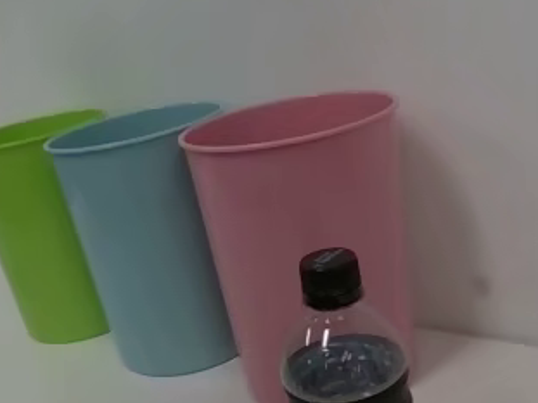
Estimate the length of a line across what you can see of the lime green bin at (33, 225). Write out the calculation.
Actual size ~ 25.4 cm
Edge pixels: (29, 121), (34, 337)
Size in the image = sqrt((34 - 29)**2 + (337 - 121)**2) = 216 px
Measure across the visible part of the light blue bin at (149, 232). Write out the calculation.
Actual size ~ 26.8 cm
Edge pixels: (129, 113), (185, 373)
Size in the image = sqrt((185 - 129)**2 + (373 - 113)**2) = 266 px
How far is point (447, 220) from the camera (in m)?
0.570
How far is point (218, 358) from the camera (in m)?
0.639
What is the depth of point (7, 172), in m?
0.660
